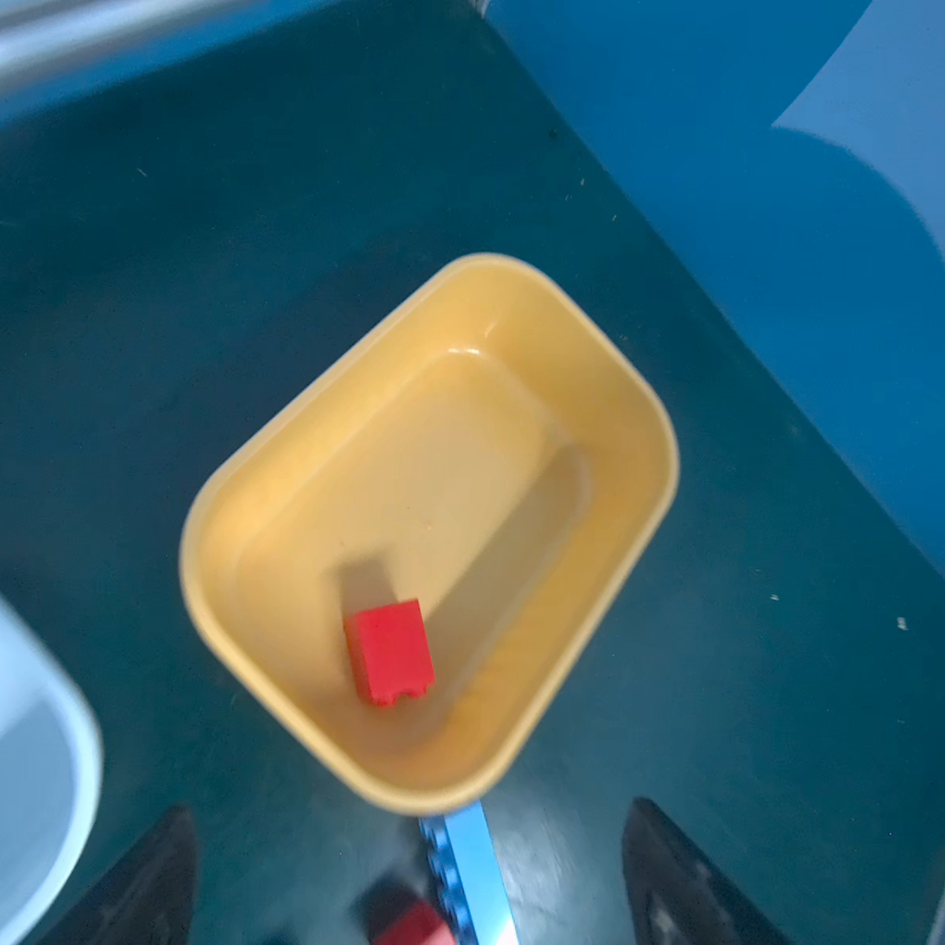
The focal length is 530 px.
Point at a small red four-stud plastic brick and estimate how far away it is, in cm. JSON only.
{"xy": [384, 638], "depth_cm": 24.5}
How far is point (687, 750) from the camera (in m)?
0.314
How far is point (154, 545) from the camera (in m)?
0.251
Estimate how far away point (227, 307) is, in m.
0.294
